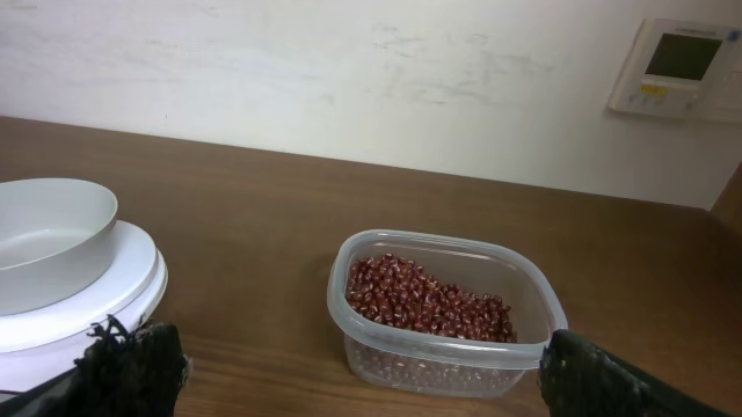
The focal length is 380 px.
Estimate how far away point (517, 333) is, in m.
0.292
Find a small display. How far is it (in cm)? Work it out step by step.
Pixel: (684, 56)
Endpoints: (654, 53), (711, 60)
Size in the image = sqrt((711 - 654)^2 + (60 - 53)^2) = 57 px
True size ≈ 8.0 cm
Distance from the camera = focal length * true size / size in the image = 380 * 8.0 / 57 = 53.3 cm
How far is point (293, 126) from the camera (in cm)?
60.0
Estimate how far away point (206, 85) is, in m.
0.576
